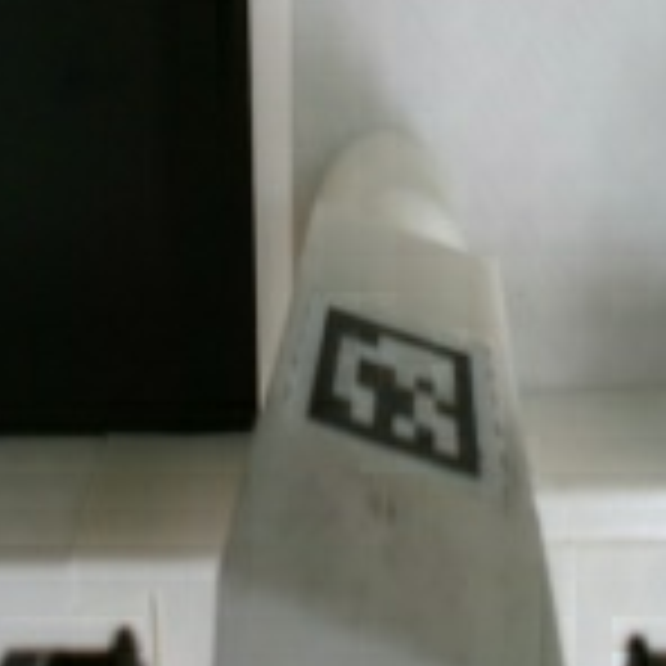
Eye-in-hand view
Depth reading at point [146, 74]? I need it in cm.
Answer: Roughly 14.7 cm.
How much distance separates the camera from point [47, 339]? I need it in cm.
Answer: Roughly 15.9 cm.
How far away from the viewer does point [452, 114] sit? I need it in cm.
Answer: Roughly 14.7 cm.
